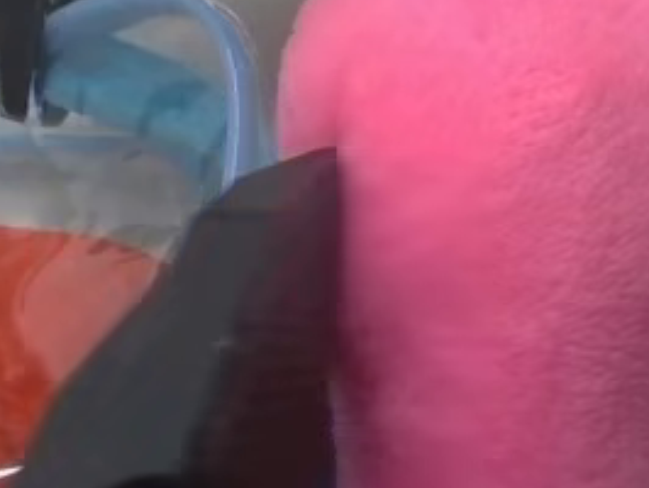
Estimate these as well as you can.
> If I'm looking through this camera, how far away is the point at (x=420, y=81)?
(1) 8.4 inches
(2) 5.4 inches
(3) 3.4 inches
3
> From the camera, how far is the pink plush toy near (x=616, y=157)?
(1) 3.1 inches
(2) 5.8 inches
1
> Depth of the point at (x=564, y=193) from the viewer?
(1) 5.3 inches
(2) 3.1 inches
2
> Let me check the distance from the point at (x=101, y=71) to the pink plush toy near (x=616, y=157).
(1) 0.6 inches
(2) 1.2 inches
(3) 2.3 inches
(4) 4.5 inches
4
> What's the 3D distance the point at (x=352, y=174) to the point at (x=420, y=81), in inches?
0.4 inches.
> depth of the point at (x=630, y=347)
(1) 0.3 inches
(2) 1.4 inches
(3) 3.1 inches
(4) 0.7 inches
3
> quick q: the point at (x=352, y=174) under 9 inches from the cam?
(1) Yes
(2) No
1
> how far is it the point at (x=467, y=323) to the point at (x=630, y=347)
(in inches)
0.5 inches.
